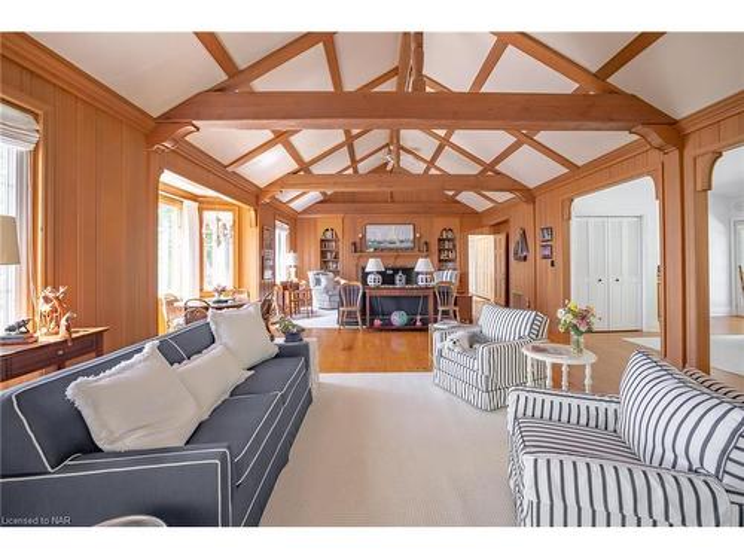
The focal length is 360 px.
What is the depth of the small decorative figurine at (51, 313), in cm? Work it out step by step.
Opposite edges: (51, 286), (51, 334)
Physical span ≈ 31.9 cm
Apparent span = 334 − 286 = 48 px
Depth = focal length × physical span ÷ apparent span = 360 × 31.9 ÷ 48 = 239.2 cm
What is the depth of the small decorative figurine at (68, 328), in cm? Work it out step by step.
Opposite edges: (70, 312), (68, 344)
Physical span ≈ 20.9 cm
Apparent span = √((70 − 68)² + (344 − 312)²) = 32 px
Depth = focal length × physical span ÷ apparent span = 360 × 20.9 ÷ 32 = 235.1 cm
